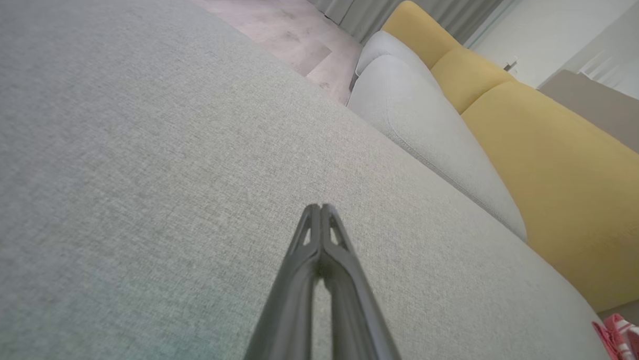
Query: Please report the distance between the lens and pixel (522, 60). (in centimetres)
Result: Estimated at 189.7 centimetres.
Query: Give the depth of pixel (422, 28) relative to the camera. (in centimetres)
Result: Its depth is about 241.5 centimetres.
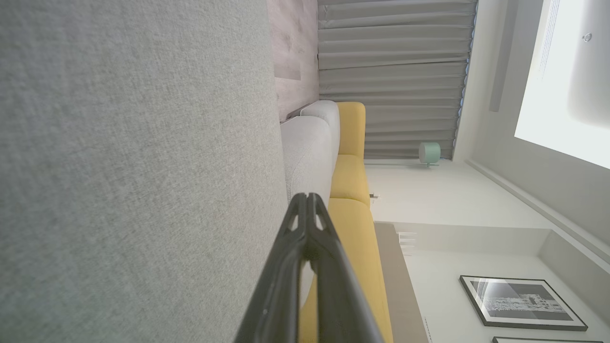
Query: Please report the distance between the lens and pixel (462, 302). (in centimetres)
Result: Estimated at 152.6 centimetres.
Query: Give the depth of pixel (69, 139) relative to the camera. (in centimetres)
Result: Its depth is about 9.0 centimetres.
